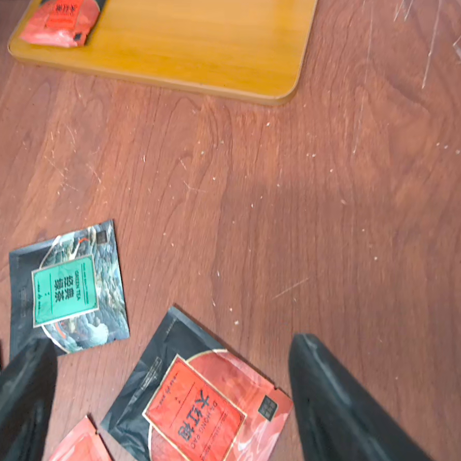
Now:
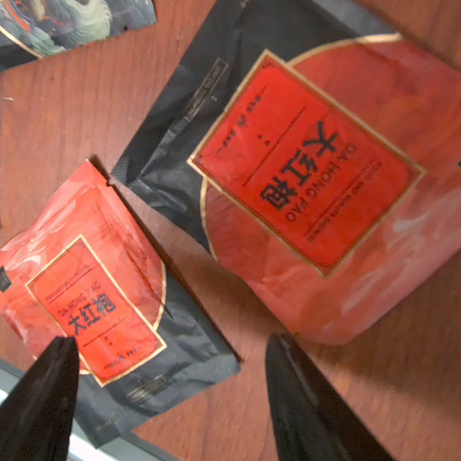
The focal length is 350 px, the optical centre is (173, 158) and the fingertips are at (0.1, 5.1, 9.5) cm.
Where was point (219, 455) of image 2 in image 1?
out of view
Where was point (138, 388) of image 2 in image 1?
out of view
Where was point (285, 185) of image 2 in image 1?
[189, 426]
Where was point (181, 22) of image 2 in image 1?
[141, 338]
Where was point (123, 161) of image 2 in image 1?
[108, 415]
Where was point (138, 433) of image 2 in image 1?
out of view
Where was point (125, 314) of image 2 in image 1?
out of view
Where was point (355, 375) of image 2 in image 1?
out of view
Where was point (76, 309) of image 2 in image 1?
out of view
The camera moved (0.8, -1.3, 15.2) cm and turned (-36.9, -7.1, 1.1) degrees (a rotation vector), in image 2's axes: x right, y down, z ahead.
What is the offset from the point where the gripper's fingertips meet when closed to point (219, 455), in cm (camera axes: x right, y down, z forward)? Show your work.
In image 1: out of view, so can't triangulate
Depth by eye ≈ 13.4 cm
Right of the camera ≈ 1.8 cm
Down from the camera ≈ 10.6 cm
From the fingertips = (right, down, depth) − fingertips = (1.8, 10.6, 13.4) − (0.1, 5.1, 9.5) = (1.7, 5.5, 3.9) cm
Between the fingers? no
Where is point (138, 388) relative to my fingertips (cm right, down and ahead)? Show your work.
In image 1: out of view, so can't triangulate
Depth by eye ≈ 13.9 cm
Right of the camera ≈ -1.4 cm
Down from the camera ≈ 8.5 cm
From the fingertips = (right, down, depth) − fingertips = (-1.4, 8.5, 13.9) − (0.1, 5.1, 9.5) = (-1.5, 3.4, 4.4) cm
Between the fingers? no
